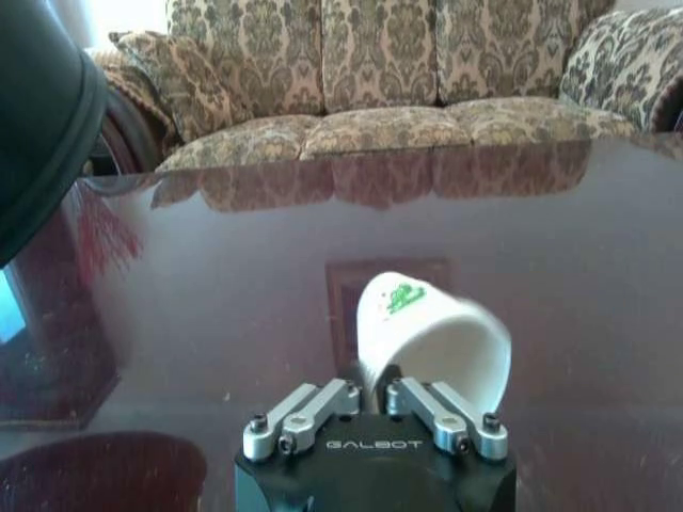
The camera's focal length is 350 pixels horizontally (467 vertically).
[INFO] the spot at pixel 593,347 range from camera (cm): 29.4
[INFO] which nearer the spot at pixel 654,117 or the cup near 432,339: cup near 432,339
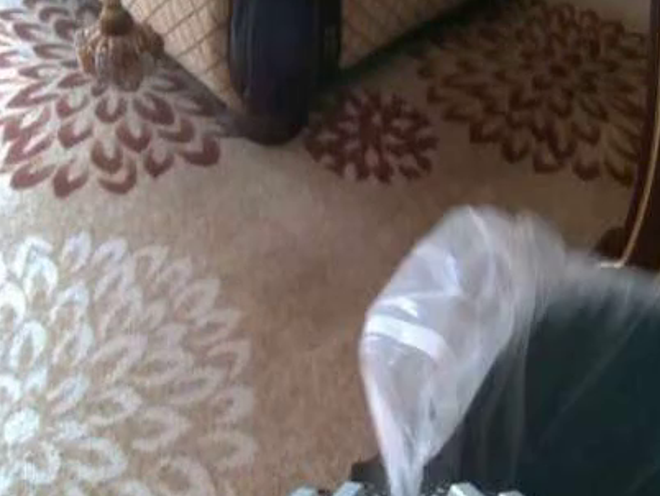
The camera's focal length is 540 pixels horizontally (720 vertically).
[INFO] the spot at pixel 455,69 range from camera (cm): 103.0
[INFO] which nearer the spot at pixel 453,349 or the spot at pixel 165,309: spot at pixel 453,349
